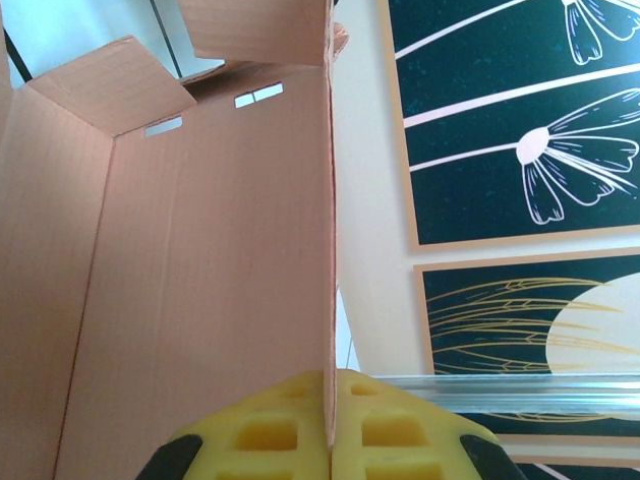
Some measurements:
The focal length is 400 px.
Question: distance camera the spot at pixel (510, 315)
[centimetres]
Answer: 56.6

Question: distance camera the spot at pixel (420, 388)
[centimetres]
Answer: 65.0

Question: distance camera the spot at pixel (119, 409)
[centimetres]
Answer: 14.1

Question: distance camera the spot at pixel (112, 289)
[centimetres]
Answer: 15.4

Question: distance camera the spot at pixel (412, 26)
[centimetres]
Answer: 40.4

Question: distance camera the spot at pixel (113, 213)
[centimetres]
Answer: 16.4

